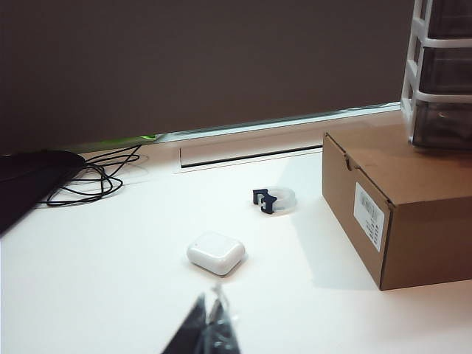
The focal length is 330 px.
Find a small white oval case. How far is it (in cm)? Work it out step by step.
Position in the image: (217, 252)
Edge pixels: (194, 241), (237, 262)
Span in pixels = √((237 - 194)² + (262 - 241)²) = 48 px
Actual span ≈ 5.0 cm
Distance from the camera = focal length · actual span / span in pixels = 330 · 5.0 / 48 = 34.4 cm
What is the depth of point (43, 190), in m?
0.495
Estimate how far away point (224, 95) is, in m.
0.667
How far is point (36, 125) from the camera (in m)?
0.647
